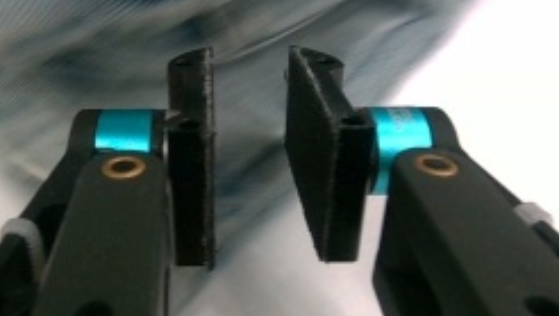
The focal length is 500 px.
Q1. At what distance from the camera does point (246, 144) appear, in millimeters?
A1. around 120 mm

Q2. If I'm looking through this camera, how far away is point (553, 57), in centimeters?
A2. around 15.3 cm

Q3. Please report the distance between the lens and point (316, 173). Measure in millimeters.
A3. around 91 mm

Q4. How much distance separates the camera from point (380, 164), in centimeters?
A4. around 8.5 cm

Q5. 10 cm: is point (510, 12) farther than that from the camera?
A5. yes

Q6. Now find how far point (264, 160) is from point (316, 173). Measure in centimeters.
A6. around 3.0 cm

